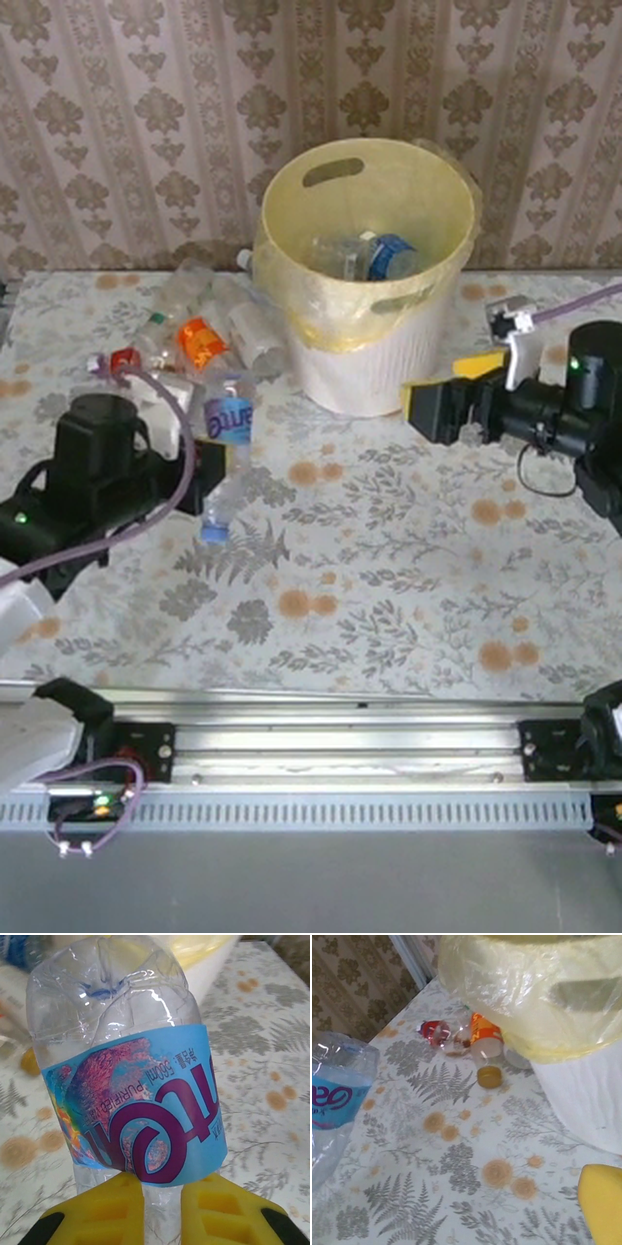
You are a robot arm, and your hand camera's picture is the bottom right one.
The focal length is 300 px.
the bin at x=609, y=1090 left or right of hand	right
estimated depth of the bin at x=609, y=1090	26.2 centimetres
